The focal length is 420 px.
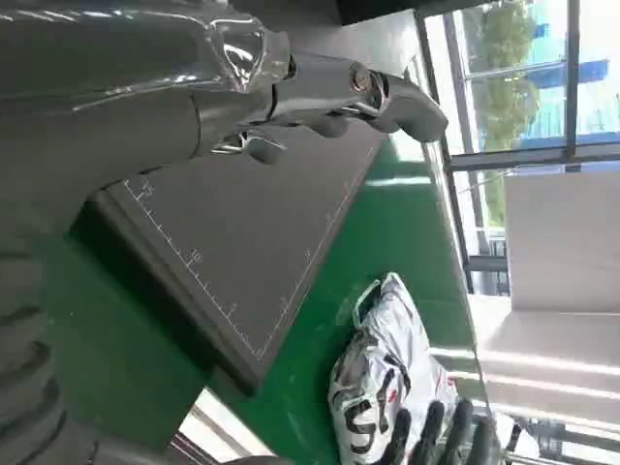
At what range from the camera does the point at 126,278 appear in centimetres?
21.0

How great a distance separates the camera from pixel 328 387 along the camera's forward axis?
1.333 ft

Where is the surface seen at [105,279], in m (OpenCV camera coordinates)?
(-0.096, 0.022, 0.201)

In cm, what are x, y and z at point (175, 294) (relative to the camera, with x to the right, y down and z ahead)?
(-7.2, 3.4, 23.1)

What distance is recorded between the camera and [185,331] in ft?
0.796

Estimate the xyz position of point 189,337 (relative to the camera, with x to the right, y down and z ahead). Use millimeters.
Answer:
(-69, 61, 245)

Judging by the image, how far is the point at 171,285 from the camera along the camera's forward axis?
0.230m

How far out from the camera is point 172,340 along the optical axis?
23.4 cm

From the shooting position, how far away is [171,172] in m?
0.235

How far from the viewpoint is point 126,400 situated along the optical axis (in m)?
0.206

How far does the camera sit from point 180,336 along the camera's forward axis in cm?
24.0

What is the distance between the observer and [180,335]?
0.787 ft
